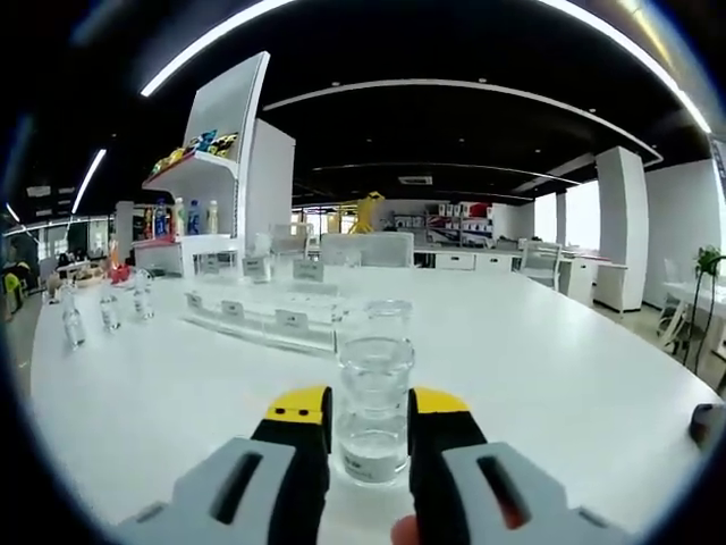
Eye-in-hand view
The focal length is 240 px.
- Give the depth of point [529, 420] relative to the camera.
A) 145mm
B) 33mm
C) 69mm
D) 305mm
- A) 145mm
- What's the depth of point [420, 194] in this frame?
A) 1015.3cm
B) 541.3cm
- B) 541.3cm
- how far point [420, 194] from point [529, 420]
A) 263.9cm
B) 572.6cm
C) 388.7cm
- B) 572.6cm
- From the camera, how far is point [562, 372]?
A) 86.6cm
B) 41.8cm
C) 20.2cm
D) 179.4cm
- C) 20.2cm
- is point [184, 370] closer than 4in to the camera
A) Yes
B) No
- B) No
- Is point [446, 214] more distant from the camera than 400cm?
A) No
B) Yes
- B) Yes
